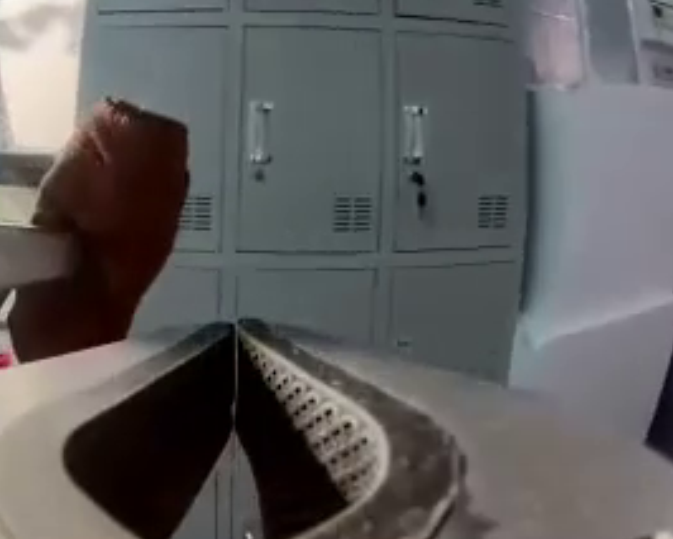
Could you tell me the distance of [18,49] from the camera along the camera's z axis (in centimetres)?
102.7

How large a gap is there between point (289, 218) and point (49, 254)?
54.5cm

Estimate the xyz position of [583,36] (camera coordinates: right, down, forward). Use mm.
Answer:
(632, -495, 775)

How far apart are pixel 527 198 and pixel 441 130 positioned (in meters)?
0.24

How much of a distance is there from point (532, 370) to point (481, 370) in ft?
0.34

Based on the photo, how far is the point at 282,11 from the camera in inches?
22.67

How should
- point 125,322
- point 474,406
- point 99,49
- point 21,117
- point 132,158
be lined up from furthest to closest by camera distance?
point 21,117 → point 99,49 → point 125,322 → point 132,158 → point 474,406

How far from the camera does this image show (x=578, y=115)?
2.316 ft

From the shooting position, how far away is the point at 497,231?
787 millimetres

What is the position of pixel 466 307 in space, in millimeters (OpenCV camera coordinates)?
(261, 82, 817)

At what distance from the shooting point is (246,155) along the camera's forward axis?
0.64 metres

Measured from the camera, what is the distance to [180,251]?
26.12 inches

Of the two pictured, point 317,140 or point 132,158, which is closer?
point 132,158

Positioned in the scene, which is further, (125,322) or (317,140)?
(317,140)

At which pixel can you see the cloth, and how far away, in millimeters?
(97, 221), 157 millimeters

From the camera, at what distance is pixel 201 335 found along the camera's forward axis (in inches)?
4.21

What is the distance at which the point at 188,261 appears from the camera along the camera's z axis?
67.2cm

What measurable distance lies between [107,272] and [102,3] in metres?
0.65
